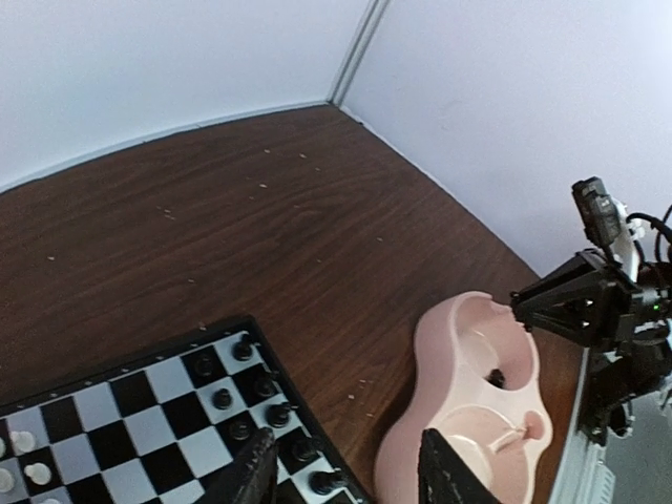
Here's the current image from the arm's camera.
(1) L/R offset to the board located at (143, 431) from the tips?
A: left 15.1 centimeters
B: right 15.1 centimeters
Solution: A
(2) to point at the black pawn located at (322, 482) how must the gripper move in left right and up down
A: left 2.0 centimeters, down 16.2 centimeters
B: left 2.0 centimeters, up 16.2 centimeters
Solution: A
(3) From the fingertips, how far forward (along the gripper axis) is the board?
A: 7.6 centimeters
B: 13.3 centimeters
C: 23.4 centimeters
Solution: A
(4) If the gripper were to line up with the smooth pink two-bowl dish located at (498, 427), would it shift left or right?
A: right
B: left
Solution: A
(5) I want to know how far the smooth pink two-bowl dish is from the camera.
A: 62.8 centimeters
B: 14.5 centimeters
C: 30.2 centimeters
D: 130.9 centimeters
Solution: C
